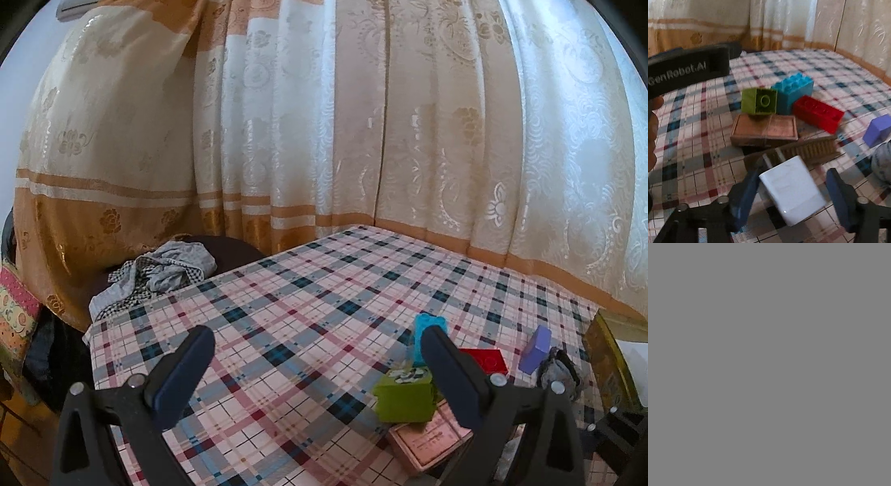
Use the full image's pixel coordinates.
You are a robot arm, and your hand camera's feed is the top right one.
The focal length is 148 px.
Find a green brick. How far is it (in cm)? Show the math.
Pixel: (759, 102)
Opposite edges: (758, 115), (759, 87)
Size in pixels = sqrt((759 - 758)^2 + (115 - 87)^2) = 28 px
True size ≈ 3.2 cm
Depth = focal length * true size / size in pixels = 148 * 3.2 / 28 = 16.9 cm
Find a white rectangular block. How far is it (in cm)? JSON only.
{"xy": [792, 190], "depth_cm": 10.5}
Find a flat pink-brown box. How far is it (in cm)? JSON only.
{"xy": [766, 130], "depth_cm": 15.9}
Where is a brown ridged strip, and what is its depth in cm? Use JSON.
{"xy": [802, 150], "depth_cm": 13.9}
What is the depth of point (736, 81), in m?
0.264
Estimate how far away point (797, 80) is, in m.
0.205
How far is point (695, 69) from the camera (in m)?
0.060
